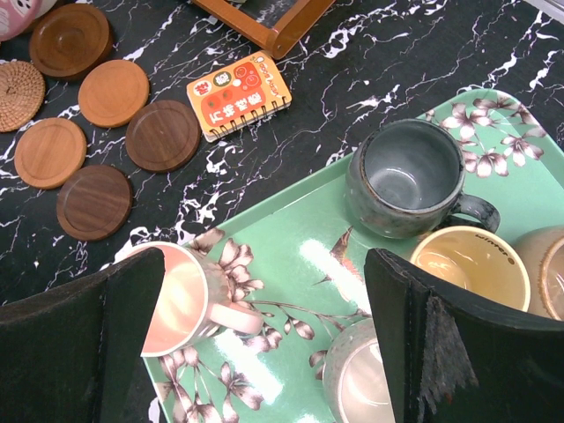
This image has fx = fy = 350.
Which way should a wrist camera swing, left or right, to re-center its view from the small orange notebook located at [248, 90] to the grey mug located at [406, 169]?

Right

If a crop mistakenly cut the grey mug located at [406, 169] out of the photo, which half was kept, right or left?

Left

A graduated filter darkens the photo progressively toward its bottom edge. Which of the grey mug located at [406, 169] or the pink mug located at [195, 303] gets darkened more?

The pink mug

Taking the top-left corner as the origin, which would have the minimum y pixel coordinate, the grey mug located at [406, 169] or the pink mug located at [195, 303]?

The grey mug

